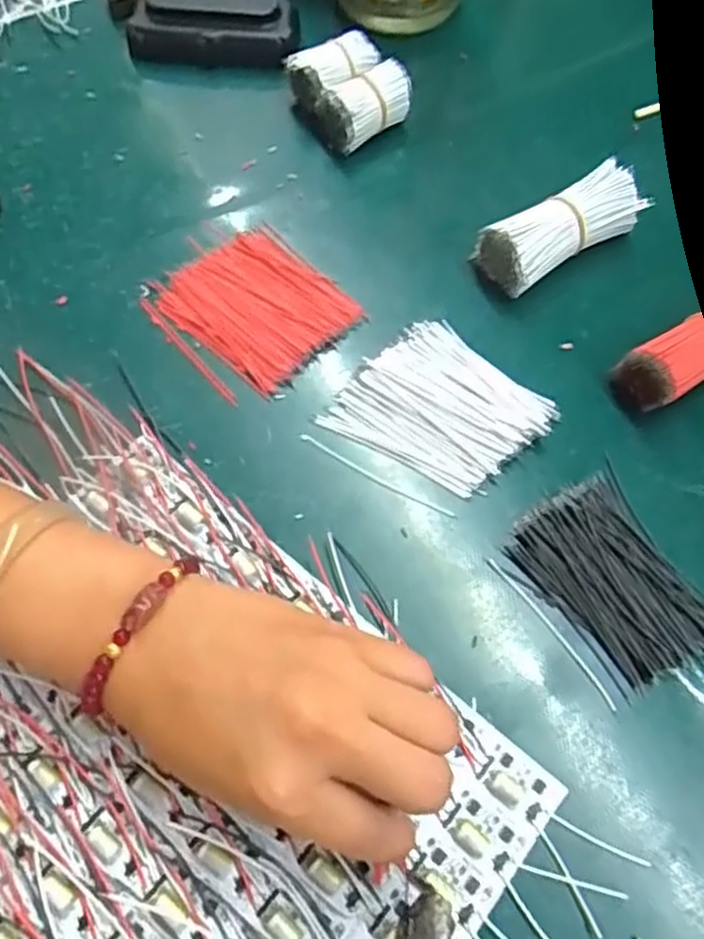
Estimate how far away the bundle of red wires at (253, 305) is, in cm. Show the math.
Endpoints: (195, 368), (315, 268)
Real size ≈ 8.2 cm
Size in pixels = √((315 − 195)² + (368 − 268)²) = 156 px
Focal length ≈ 730 px
Depth = focal length × real size / size in pixels = 730 × 8.2 / 156 = 38.4 cm
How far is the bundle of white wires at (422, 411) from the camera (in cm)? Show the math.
Endpoints: (360, 364), (501, 468)
Real size ≈ 8.6 cm
Size in pixels = √((501 − 360)² + (468 − 364)²) = 175 px
Depth = focal length × real size / size in pixels = 730 × 8.6 / 175 = 35.9 cm
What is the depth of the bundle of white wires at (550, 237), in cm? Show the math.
Endpoints: (480, 272), (635, 180)
Real size ≈ 9.8 cm
Size in pixels = √((635 − 480)² + (272 − 180)²) = 180 px
Depth = focal length × real size / size in pixels = 730 × 9.8 / 180 = 39.7 cm
